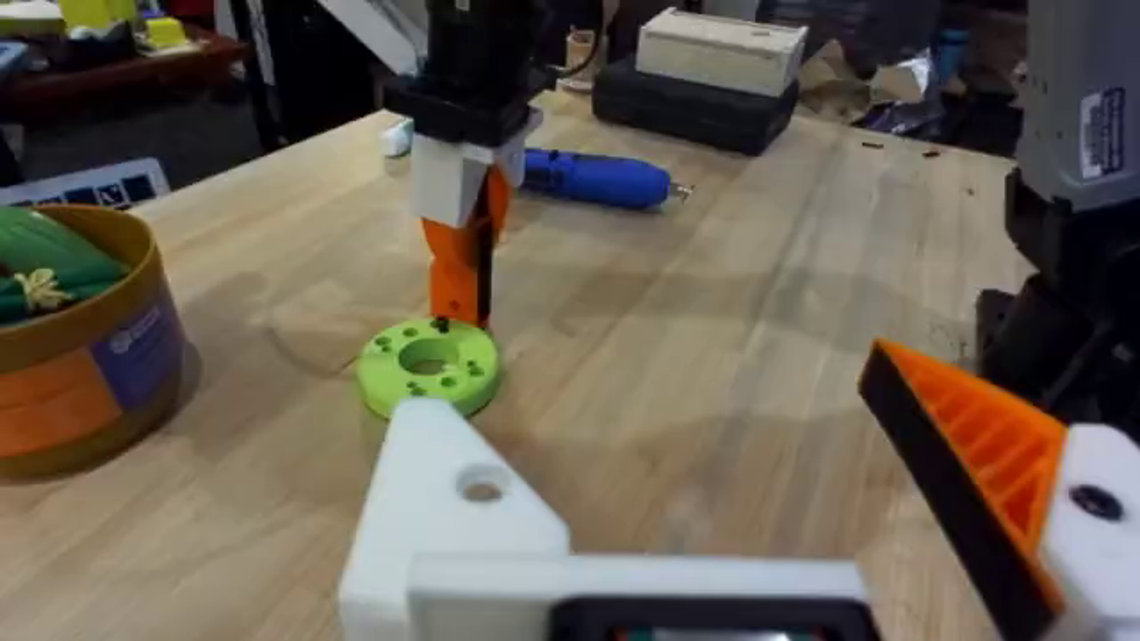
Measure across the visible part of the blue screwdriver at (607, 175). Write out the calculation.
True size ≈ 4.4 cm
Endpoints: (604, 203), (610, 157)
Size in the image = sqrt((610 - 604)^2 + (203 - 157)^2) = 46 px
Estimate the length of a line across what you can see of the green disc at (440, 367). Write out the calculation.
True size ≈ 8.5 cm
Endpoints: (358, 367), (497, 367)
Size in the image = 497 - 358 = 139 px
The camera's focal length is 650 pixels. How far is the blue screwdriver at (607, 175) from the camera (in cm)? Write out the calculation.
Distance from the camera = focal length * true size / size in the image = 650 * 4.4 / 46 = 62.2 cm
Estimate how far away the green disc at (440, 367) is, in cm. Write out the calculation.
Distance from the camera = focal length * true size / size in the image = 650 * 8.5 / 139 = 39.7 cm
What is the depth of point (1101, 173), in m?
0.326
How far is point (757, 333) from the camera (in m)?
0.486
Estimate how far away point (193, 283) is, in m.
0.498
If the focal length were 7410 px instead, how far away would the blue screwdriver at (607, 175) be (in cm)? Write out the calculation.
Distance from the camera = focal length * true size / size in the image = 7410 * 4.4 / 46 = 708.8 cm
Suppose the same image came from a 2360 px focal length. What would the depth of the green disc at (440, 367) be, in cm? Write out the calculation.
Distance from the camera = focal length * true size / size in the image = 2360 * 8.5 / 139 = 144.3 cm
